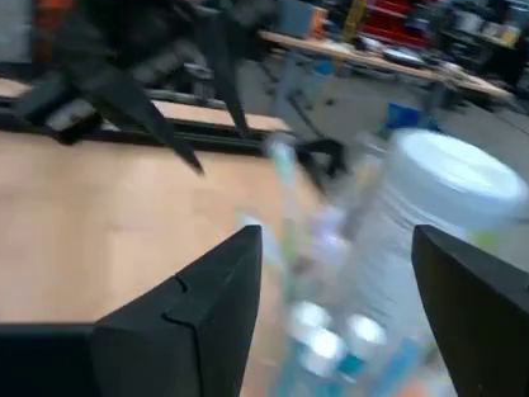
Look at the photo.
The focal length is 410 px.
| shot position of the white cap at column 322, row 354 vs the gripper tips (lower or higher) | lower |
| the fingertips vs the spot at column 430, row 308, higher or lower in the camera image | higher |
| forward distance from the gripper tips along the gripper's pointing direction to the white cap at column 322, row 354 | 0.117 m |
